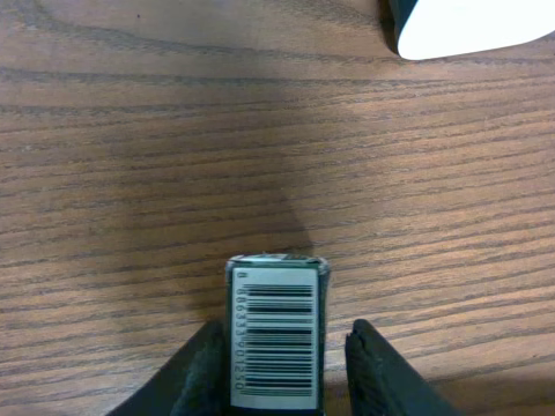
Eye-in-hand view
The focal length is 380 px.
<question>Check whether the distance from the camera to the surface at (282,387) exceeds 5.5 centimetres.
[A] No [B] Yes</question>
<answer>B</answer>
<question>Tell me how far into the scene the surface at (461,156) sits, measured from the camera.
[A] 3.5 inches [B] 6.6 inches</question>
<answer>B</answer>
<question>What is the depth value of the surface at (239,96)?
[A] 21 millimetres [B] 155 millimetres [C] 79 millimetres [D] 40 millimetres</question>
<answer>B</answer>
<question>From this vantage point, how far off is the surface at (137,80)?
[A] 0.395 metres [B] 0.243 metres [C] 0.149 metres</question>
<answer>C</answer>
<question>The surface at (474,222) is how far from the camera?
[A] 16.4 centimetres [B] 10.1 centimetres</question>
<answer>A</answer>
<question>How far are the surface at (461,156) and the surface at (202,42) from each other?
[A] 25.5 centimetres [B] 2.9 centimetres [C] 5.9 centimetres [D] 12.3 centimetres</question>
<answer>D</answer>
